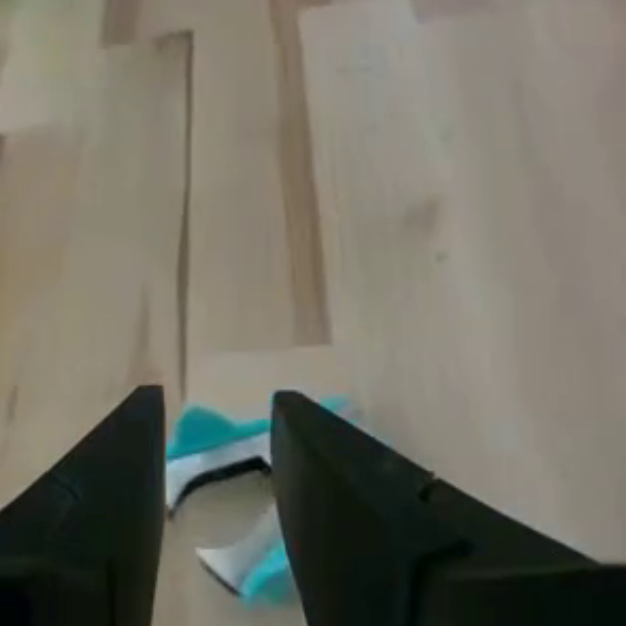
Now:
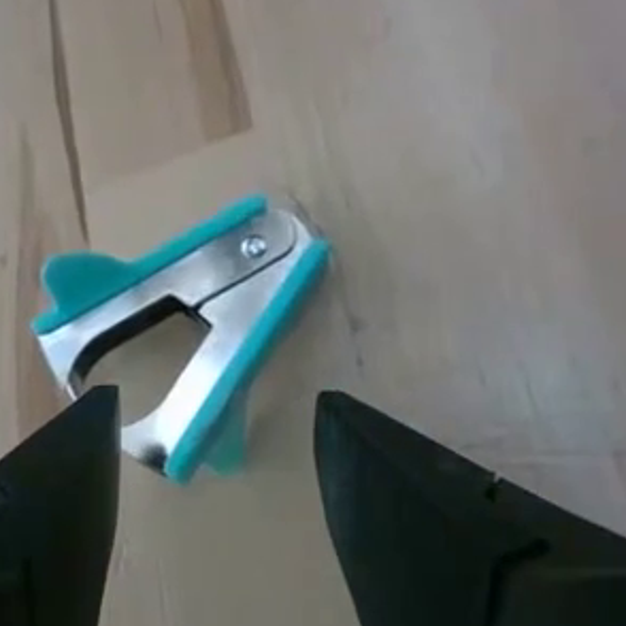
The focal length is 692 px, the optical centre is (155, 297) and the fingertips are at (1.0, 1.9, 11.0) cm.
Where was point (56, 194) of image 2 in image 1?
[164, 351]
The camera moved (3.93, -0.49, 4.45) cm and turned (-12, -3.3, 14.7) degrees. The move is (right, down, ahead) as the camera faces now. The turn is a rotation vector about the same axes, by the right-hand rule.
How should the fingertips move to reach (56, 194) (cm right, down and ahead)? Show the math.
In image 1: (164, 351)
Lens distortion: small
Corrected for the turn = (164, 351) rotated by (12, 3.3, -14.7) degrees = (199, 198)
Parallax in x = 199 - 56 = 143 px
Pixels from centre = 199 - 155 = 44 px
Depth = (focal length * move right - pixels from centre * move ahead) / parallax = (692 * 3.93 - 44 * 4.45) / 143 = (2719.56 - 195.8) / 143 = 2523.76 / 143 = 17.6 cm
Right of the camera = (x - centre x) * depth / focal length = (56 - 155) * 17.6 / 692 = -2.5 cm
Down from the camera = (y - centre y) * depth / focal length = (194 - 297) * 17.6 / 692 = -2.6 cm
From the fingertips = (right, down, depth) - fingertips = (-2.5, -2.6, 17.6) - (1.0, 1.9, 11.0) = (-3.5, -4.5, 6.6) cm
Between the fingers? no
